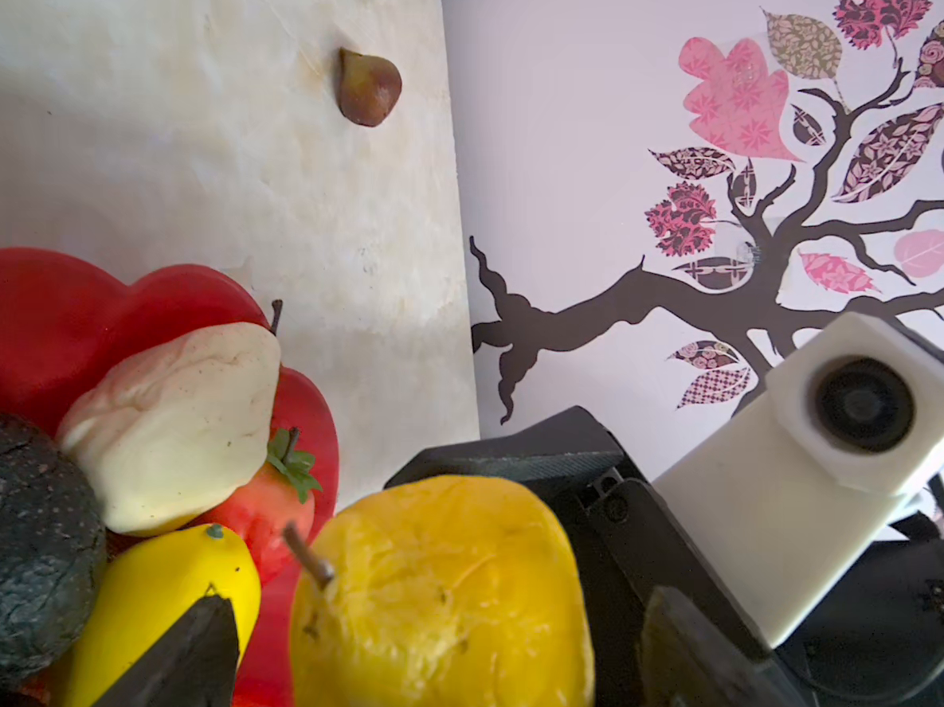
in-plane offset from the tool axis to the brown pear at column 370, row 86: 4.8cm to the left and 5.5cm up
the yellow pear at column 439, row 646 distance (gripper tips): 1.5cm
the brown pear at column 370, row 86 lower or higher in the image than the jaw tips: higher
